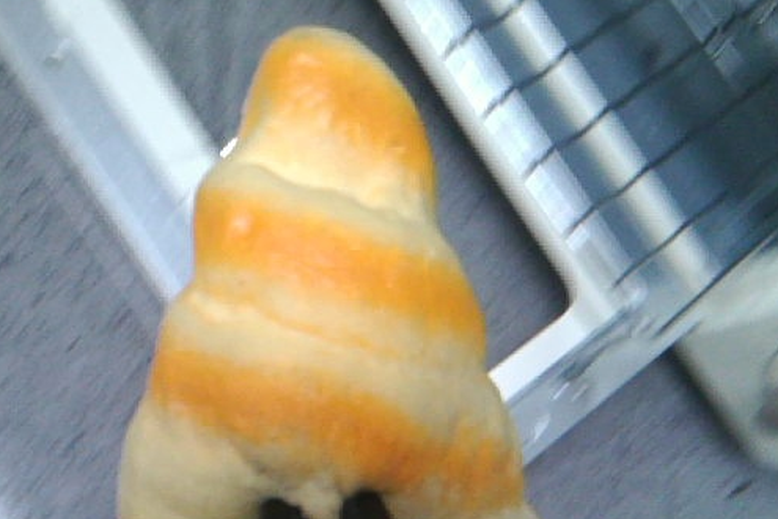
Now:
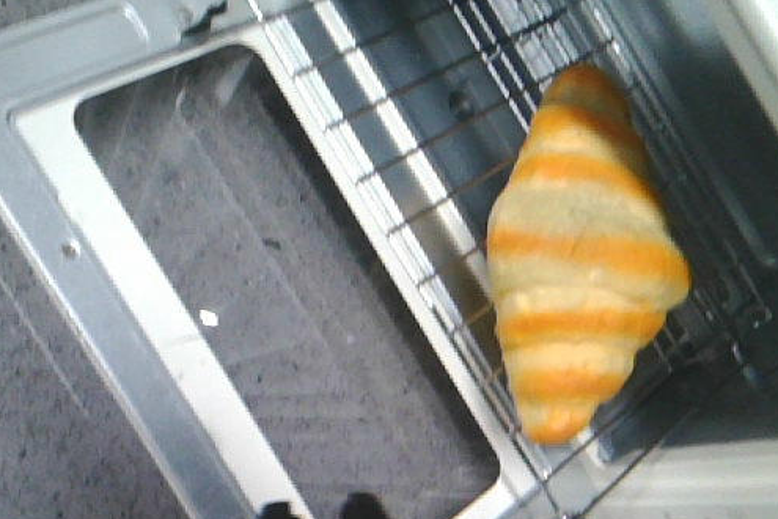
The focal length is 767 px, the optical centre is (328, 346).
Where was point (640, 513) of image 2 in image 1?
[752, 339]
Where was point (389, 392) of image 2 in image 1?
[445, 231]
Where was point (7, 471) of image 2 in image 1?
[24, 312]
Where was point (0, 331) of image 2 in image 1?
[9, 170]
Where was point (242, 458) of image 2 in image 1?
hidden
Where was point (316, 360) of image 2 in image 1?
hidden
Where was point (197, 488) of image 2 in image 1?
hidden
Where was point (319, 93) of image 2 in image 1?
out of view
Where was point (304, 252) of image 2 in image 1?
hidden
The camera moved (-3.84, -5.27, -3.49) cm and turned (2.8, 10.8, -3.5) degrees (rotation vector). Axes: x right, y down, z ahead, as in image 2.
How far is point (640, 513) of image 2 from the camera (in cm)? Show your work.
Match in image 1: (752, 339)
Lens distortion: small
Corrected for the turn = (752, 339) rotated by (-2.8, -10.8, 3.5) degrees = (578, 395)
Parallax in y = 395 - 513 = -118 px
Pixels from centre = 395 - 346 = 49 px
Depth = (focal length * move down - pixels from centre * move ahead) / parallax = (767 * (-5.27) - 49 * (-3.49)) / (-118) = (-4042.09 - (-171.01)) / (-118) = -3871.08 / (-118) = 32.8 cm
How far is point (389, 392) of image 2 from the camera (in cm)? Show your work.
Match in image 1: (445, 231)
Lens distortion: small
Corrected for the turn = (445, 231) rotated by (-2.8, -10.8, 3.5) degrees = (305, 273)
Parallax in y = 273 - 392 = -119 px
Pixels from centre = 273 - 346 = -73 px
Depth = (focal length * move down - pixels from centre * move ahead) / parallax = (767 * (-5.27) - (-73) * (-3.49)) / (-119) = (-4042.09 - 254.77) / (-119) = -4296.86 / (-119) = 36.1 cm
